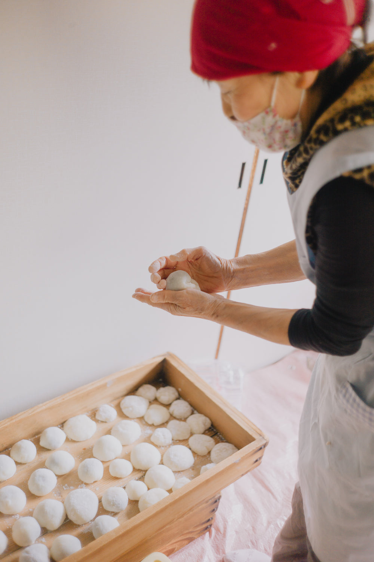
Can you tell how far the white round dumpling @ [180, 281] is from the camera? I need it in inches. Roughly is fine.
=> 29 in.
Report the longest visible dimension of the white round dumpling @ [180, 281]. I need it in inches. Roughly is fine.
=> 2 in.
